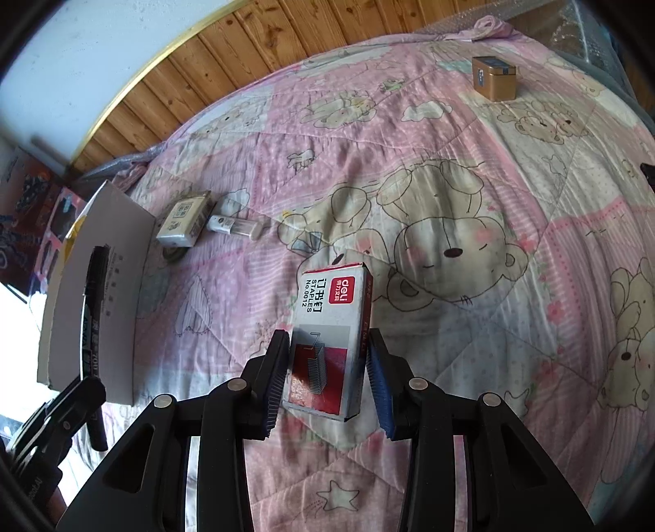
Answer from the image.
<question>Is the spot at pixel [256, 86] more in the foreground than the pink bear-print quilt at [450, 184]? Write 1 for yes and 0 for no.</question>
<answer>0</answer>
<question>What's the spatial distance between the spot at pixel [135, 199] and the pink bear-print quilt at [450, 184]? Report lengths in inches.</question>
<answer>Between the spot at pixel [135, 199] and the pink bear-print quilt at [450, 184], the distance is 25.1 inches.</answer>
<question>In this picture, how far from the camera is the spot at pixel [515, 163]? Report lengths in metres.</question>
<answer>The spot at pixel [515, 163] lies at roughly 0.168 metres from the camera.</answer>
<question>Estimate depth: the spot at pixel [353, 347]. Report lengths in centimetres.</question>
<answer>In this image, the depth of the spot at pixel [353, 347] is roughly 10.3 centimetres.</answer>
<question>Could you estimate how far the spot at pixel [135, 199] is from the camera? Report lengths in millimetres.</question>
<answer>The depth of the spot at pixel [135, 199] is 468 millimetres.</answer>
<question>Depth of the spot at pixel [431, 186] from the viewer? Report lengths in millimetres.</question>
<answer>Measured from the camera, the spot at pixel [431, 186] is 190 millimetres away.</answer>
